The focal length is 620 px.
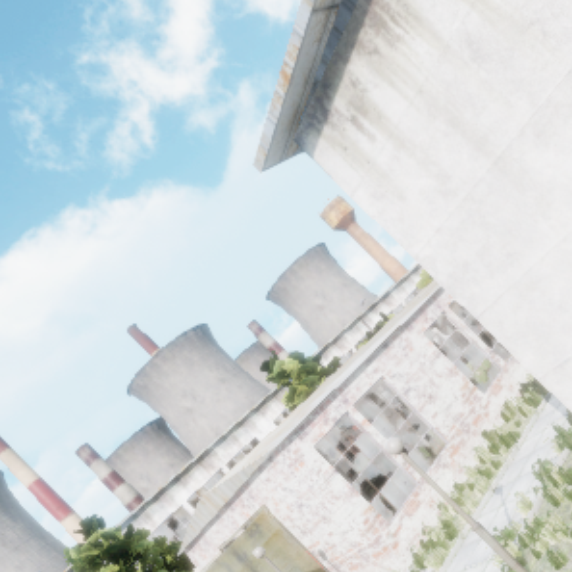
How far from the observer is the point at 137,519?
48.1m

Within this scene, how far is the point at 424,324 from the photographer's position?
72.0 ft

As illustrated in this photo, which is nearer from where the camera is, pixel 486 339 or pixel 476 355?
pixel 476 355

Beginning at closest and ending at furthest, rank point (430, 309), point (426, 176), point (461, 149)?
point (461, 149) < point (426, 176) < point (430, 309)

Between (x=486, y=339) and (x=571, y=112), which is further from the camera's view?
(x=486, y=339)

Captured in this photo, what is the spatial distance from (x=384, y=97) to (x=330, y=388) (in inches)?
541

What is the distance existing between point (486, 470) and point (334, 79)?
1239 centimetres

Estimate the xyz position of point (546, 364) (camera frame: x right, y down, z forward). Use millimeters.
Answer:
(3929, 1192, 8661)

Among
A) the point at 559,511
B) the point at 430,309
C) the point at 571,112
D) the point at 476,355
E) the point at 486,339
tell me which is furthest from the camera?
the point at 486,339

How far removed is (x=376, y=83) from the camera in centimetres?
844

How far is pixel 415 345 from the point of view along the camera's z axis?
21243mm

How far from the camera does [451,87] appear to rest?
7.68m

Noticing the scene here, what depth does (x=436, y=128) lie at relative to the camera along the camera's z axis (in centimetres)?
811

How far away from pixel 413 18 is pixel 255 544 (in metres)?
16.7

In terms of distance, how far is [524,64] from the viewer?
689cm

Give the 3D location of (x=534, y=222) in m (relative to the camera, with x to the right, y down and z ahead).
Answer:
(3.32, -0.85, 7.73)

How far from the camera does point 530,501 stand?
1209 cm

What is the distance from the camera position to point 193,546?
26.2m

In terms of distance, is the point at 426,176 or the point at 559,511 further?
the point at 559,511

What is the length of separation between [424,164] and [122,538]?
28.0 metres

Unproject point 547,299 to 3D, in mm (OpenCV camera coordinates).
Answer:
(3704, 189, 8121)

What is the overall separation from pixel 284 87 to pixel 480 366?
1696 cm

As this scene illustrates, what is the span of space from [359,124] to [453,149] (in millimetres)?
1548
